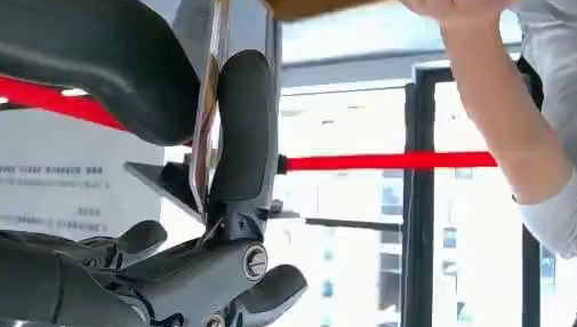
Find the depth of the spot at pixel [374, 261]. (Unit: metres) 3.58
Guess how far the spot at pixel [381, 141] is from the lens. (Unit: metres) 3.69
The spot at pixel [335, 237] is how far from the camera in metres? 3.70
The spot at pixel [313, 232] is how far from the camera in metres? 3.75
Depth to the spot at pixel [335, 245], please. (Unit: metres) 3.69
What's the distance from my viewpoint to the spot at pixel [54, 176] in metres? 3.47
What depth does the camera see the spot at pixel [89, 164] at in metres? 3.37
